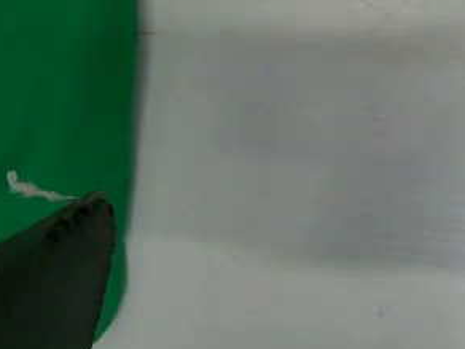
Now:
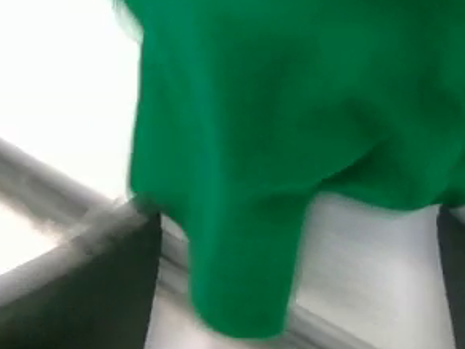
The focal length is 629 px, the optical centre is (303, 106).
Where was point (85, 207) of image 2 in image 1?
out of view
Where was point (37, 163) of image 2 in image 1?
out of view
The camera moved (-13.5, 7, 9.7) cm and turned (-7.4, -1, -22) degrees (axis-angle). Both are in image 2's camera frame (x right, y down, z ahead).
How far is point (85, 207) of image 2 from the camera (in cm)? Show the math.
Match in image 1: out of view, so can't triangulate
Depth ≈ 26.4 cm
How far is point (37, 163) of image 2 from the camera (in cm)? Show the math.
Match in image 1: out of view, so can't triangulate
Depth ≈ 26.7 cm
